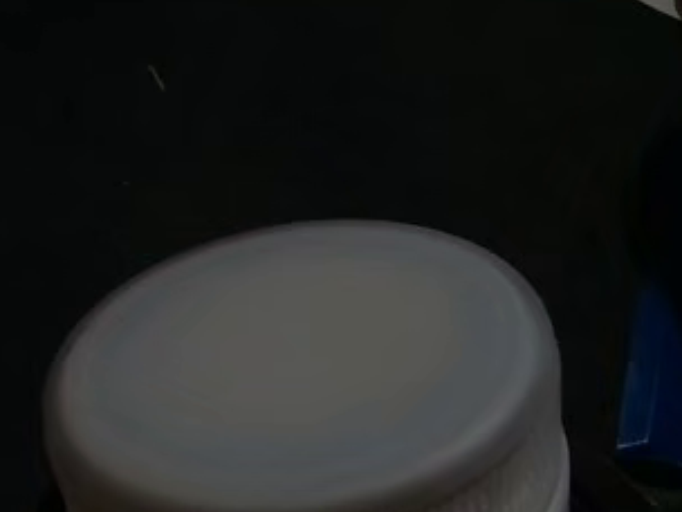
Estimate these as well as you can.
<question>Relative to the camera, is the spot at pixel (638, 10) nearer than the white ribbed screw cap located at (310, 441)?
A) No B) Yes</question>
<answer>A</answer>
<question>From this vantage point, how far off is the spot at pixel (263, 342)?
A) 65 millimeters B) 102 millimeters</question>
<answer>A</answer>
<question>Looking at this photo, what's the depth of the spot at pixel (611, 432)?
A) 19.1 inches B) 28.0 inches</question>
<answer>B</answer>
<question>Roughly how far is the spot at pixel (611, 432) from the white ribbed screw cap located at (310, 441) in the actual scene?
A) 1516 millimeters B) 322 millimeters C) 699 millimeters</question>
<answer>C</answer>
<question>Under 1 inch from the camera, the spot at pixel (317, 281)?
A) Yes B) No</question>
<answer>B</answer>
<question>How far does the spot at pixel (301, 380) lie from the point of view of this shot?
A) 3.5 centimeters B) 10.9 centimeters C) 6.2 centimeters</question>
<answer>C</answer>
